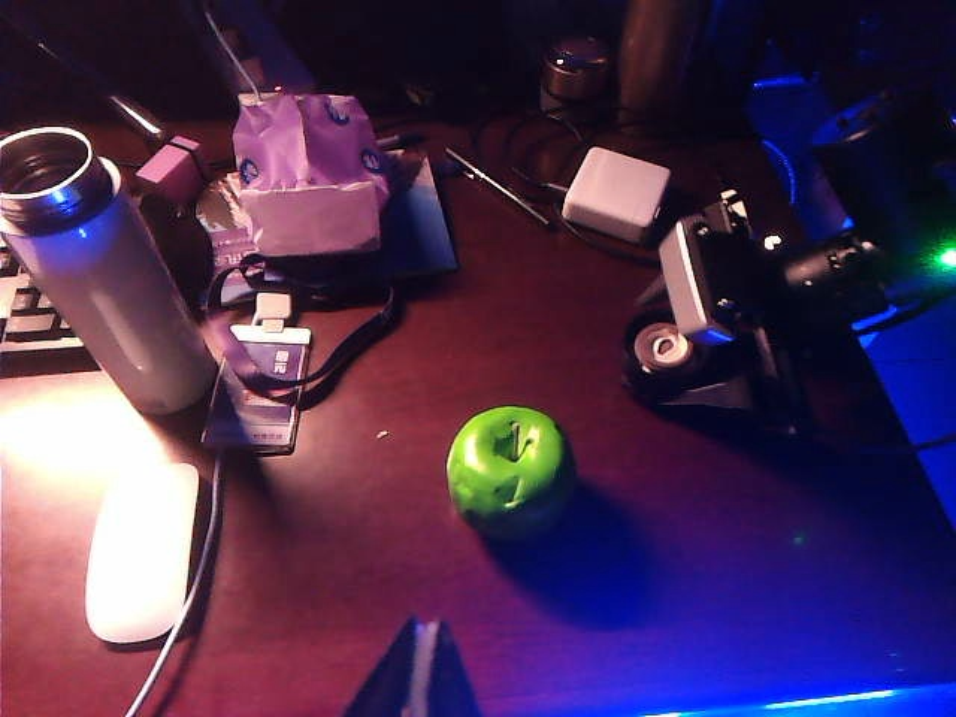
Could a parallel gripper set to 3.8 cm close around the green apple?
no
Quick one: is the pale charger box under 4 cm wide?
no
Pick the farther one: the pale charger box or the green apple.
pale charger box
Say how far the pale charger box at (616,193) is from the green apple at (511,471). [centimetres] Digits only.
30.6
